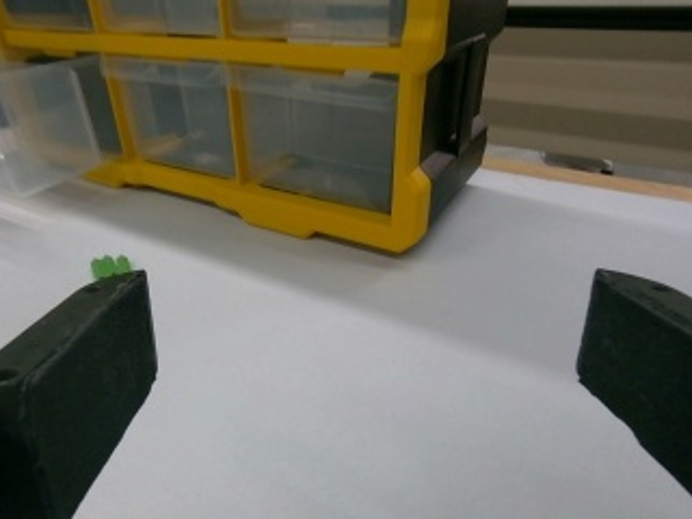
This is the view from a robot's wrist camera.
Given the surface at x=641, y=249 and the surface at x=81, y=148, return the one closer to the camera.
The surface at x=641, y=249.
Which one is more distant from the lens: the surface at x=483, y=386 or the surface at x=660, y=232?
The surface at x=660, y=232.
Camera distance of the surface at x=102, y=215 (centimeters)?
34.5 centimetres.
